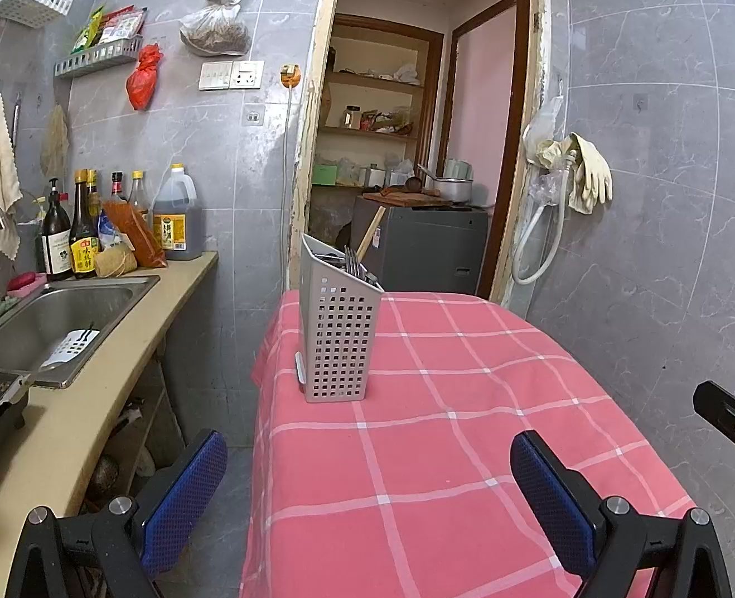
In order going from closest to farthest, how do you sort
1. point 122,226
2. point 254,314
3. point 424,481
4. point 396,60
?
1. point 424,481
2. point 122,226
3. point 254,314
4. point 396,60

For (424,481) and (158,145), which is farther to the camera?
(158,145)

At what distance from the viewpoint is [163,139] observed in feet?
2.446

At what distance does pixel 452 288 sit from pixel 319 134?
1.352 m

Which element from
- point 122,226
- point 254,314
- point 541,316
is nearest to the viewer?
point 122,226

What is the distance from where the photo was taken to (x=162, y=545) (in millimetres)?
56

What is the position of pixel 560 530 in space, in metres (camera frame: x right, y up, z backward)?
(0.050, -0.058, -0.063)

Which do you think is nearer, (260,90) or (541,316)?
(260,90)

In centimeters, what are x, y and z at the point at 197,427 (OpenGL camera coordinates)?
(-62.1, -45.4, -107.6)

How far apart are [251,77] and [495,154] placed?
115.1 cm

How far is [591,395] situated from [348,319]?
1.257 feet

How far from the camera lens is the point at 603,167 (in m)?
0.774

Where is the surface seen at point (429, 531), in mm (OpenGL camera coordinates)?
(47, -175, -215)

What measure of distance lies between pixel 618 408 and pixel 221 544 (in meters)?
1.031

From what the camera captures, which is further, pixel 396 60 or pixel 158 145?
pixel 396 60

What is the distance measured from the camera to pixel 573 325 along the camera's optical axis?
0.949 metres

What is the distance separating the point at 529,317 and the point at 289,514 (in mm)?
1162

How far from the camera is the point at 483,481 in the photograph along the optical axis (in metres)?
0.267

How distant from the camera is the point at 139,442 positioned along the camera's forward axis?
64.4 cm

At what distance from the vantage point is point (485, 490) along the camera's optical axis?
0.841ft

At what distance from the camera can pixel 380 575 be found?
178 mm

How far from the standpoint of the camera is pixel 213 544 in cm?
73.0

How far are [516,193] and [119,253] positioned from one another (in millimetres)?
1179
